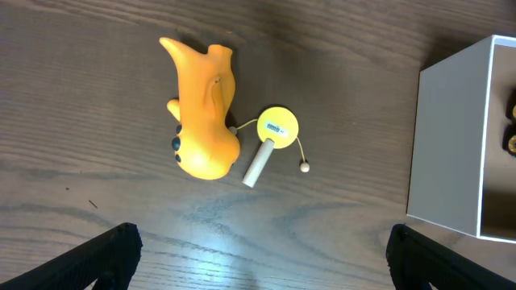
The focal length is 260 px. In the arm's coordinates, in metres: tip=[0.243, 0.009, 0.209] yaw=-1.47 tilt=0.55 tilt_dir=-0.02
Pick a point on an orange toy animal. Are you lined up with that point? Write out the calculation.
Orange toy animal: at (205, 143)
Where the gripper would land: (245, 190)
Error right in the picture ≈ -0.040 m
Error up in the picture ≈ 0.049 m
Picture right, in the arm's axes = (cos(yaw), sin(yaw)) = (cos(-1.47), sin(-1.47)) = (0.101, -0.995)
Picture up, in the arm's axes = (-sin(yaw), cos(yaw)) = (0.995, 0.101)
Move = error right × picture right + error up × picture up = -0.040 × (0.101, -0.995) + 0.049 × (0.995, 0.101) = (0.045, 0.045) m
Target = tip + move = (0.243, 0.009) + (0.045, 0.045) = (0.288, 0.054) m
Distance to move = √(0.045² + 0.045²) = 0.064 m
Lined up (within 0.02 m)? 0.064 ≥ 0.02, so no
